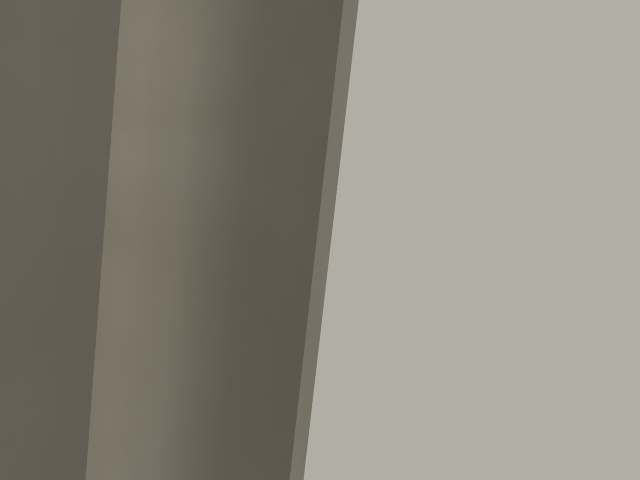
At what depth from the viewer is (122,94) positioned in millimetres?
562

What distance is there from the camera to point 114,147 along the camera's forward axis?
0.568 meters

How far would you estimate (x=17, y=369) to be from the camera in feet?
1.274

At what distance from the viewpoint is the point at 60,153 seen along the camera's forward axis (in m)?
0.402

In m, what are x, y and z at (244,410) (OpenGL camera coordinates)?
(-0.072, -0.162, -0.560)

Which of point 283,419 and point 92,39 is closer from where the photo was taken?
point 92,39

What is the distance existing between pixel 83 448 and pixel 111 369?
0.386ft

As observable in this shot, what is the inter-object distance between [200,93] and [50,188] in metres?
0.193

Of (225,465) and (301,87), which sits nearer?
(301,87)

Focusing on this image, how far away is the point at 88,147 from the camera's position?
43.1 centimetres

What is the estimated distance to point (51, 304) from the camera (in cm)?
41.4

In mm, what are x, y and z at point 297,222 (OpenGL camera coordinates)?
(-20, 16, -534)

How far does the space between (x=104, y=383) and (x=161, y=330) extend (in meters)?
0.086

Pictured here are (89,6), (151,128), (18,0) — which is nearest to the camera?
(18,0)

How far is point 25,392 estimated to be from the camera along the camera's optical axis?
0.399m

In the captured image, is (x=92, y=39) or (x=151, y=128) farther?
(x=151, y=128)

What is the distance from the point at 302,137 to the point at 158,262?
18.5 centimetres

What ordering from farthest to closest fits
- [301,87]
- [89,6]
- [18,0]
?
[301,87]
[89,6]
[18,0]

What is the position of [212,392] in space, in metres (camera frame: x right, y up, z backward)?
(-0.103, -0.146, -0.566)

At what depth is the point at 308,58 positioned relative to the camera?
520 millimetres

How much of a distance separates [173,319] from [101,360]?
0.299ft

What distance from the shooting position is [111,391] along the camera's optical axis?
0.589 metres
